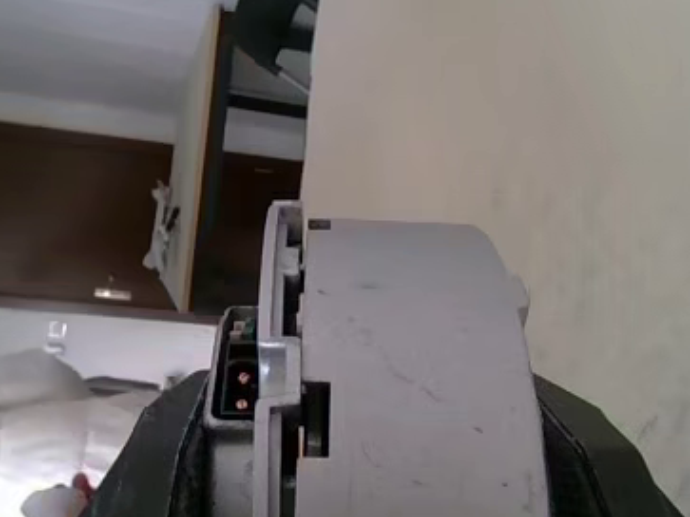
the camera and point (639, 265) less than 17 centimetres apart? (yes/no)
No
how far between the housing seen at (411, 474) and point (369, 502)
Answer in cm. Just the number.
0.5
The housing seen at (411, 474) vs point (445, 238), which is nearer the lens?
housing seen at (411, 474)
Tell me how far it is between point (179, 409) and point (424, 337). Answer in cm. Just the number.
2.8
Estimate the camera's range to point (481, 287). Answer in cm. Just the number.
8.4
